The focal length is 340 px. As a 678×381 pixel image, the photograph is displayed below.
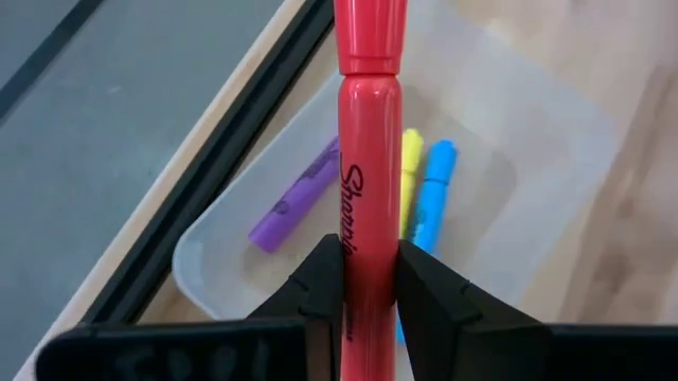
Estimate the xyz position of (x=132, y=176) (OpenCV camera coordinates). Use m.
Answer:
(-0.644, -0.059, 1.051)

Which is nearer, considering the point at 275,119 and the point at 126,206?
the point at 275,119

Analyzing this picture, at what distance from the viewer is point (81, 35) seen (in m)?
1.150

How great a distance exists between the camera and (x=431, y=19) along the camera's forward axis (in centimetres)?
24.2

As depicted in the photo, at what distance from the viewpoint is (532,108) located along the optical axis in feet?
0.752

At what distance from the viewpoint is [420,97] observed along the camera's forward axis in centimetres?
22.9

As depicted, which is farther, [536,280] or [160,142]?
[160,142]

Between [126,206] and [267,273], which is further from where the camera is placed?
[126,206]

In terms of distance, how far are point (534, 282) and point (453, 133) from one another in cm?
10.3

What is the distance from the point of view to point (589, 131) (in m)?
0.227

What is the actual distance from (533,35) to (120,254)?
305mm

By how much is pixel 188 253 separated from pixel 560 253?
21.1cm

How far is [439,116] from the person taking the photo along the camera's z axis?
226 mm

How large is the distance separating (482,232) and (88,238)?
116.1 centimetres

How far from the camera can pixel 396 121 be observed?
77 millimetres

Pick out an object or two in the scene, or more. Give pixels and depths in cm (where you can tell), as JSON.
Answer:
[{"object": "clear bin", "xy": [551, 126]}, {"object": "pink marker", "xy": [369, 159], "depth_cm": 7.7}]

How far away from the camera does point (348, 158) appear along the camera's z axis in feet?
0.258

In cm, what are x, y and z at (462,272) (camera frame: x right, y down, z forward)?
(7.2, 4.6, 20.4)
